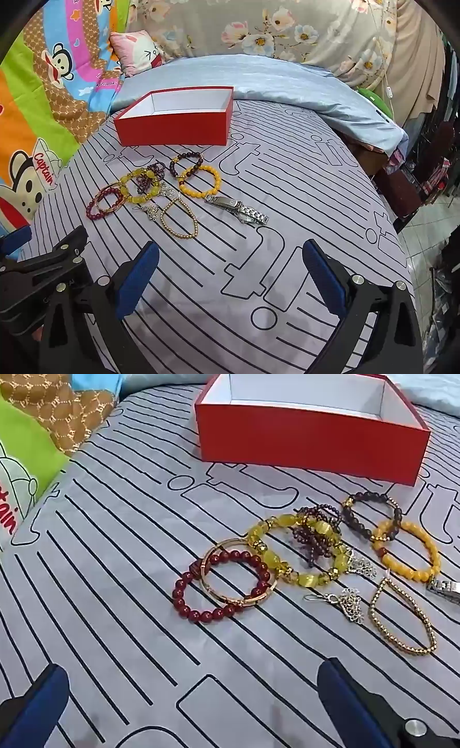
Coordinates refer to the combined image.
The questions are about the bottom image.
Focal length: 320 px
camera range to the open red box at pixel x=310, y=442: 28 cm.
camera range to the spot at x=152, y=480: 30 cm.
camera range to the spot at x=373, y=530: 25 cm.
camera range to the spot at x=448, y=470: 31 cm.
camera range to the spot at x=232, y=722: 16 cm.
